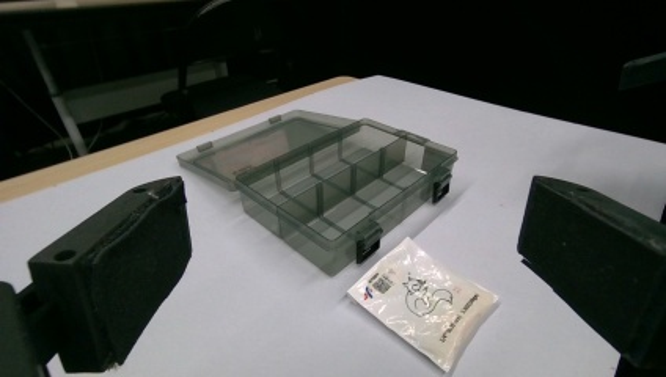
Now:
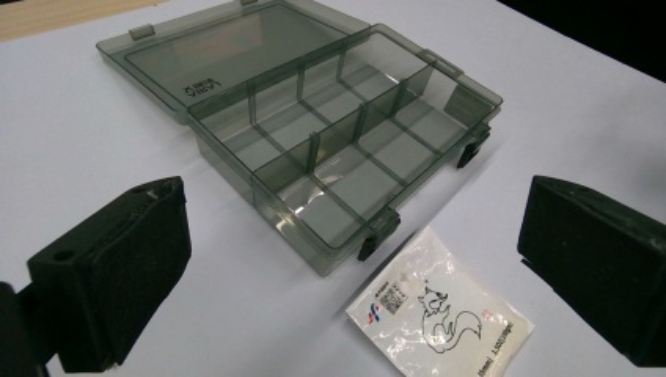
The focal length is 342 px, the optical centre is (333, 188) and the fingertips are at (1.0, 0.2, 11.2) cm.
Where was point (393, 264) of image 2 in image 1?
[381, 262]
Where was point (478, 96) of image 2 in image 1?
[439, 152]
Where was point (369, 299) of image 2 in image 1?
[364, 284]
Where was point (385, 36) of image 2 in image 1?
[371, 126]
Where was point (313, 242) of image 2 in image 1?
[315, 239]
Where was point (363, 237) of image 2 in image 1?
[355, 239]
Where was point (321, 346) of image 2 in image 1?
[330, 318]
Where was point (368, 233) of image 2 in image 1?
[357, 236]
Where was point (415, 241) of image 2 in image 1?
[398, 247]
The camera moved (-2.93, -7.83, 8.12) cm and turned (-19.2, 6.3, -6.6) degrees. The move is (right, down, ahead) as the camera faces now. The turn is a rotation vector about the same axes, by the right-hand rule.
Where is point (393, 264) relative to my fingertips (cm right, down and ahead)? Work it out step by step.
In image 1: (381, 262)
Lens distortion: small
With the camera's turn undone = (381, 262) rotated by (19.2, -6.3, 6.6) degrees = (340, 149)
Shift in y = 149 - 264 = -115 px
Pixels from centre = 149 - 188 = -39 px
Depth = (focal length · move down - pixels from centre · move ahead) / shift = (342 · (-7.83) - (-39) · 8.12) / (-115) = (-2677.86 - (-316.68)) / (-115) = -2361.18 / (-115) = 20.5 cm
Right of the camera = (x - centre x) · depth / focal length = (393 - 333) · 20.5 / 342 = 3.6 cm
Down from the camera = (y - centre y) · depth / focal length = (264 - 188) · 20.5 / 342 = 4.6 cm
From the fingertips = (right, down, depth) - fingertips = (3.6, 4.6, 20.5) - (1.0, 0.2, 11.2) = (2.6, 4.4, 9.3) cm
Between the fingers? no
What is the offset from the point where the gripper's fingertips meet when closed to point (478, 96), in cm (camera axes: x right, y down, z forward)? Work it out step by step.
In image 1: (439, 152)
Lens distortion: small
With the camera's turn undone = (439, 152) rotated by (19.2, -6.3, 6.6) degrees = (417, 42)
Shift in x = 417 - 478 = -61 px
Pixels from centre = 417 - 333 = 84 px
Depth = (focal length · move right - pixels from centre · move ahead) / shift = (342 · (-2.93) - 84 · 8.12) / (-61) = (-1002.06 - 682.08) / (-61) = -1684.14 / (-61) = 27.6 cm
Right of the camera = (x - centre x) · depth / focal length = (478 - 333) · 27.6 / 342 = 11.7 cm
Down from the camera = (y - centre y) · depth / focal length = (96 - 188) · 27.6 / 342 = -7.4 cm
From the fingertips = (right, down, depth) - fingertips = (11.7, -7.4, 27.6) - (1.0, 0.2, 11.2) = (10.7, -7.6, 16.4) cm
Between the fingers? no
